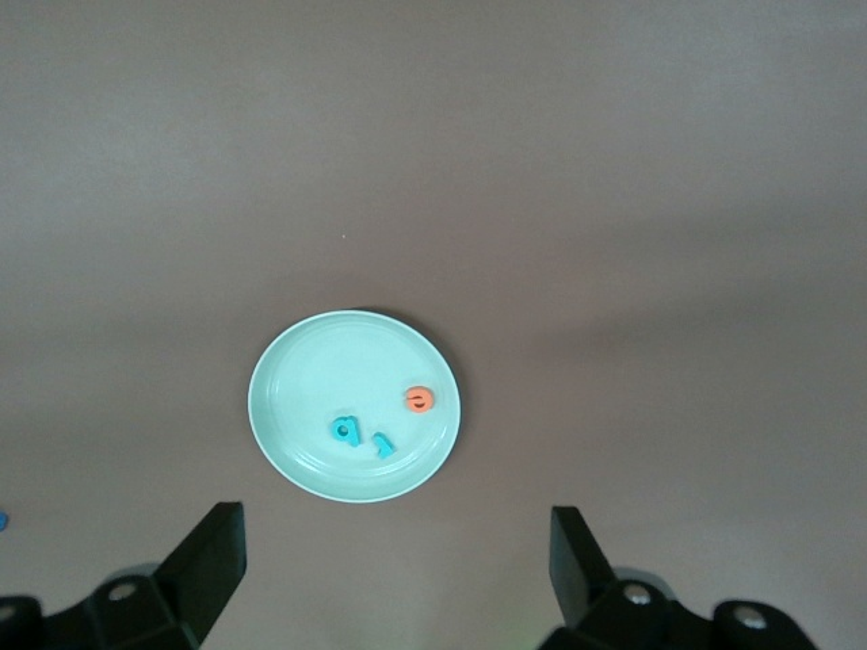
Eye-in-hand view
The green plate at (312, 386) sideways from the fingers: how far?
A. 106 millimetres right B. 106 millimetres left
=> B
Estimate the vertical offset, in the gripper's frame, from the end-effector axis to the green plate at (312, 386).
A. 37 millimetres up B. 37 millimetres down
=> B
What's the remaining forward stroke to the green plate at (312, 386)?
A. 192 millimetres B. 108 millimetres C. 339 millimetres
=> C
